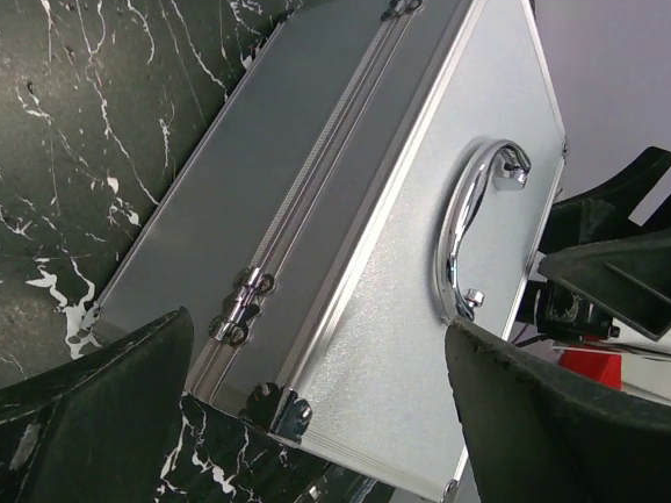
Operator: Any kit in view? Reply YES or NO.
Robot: YES.
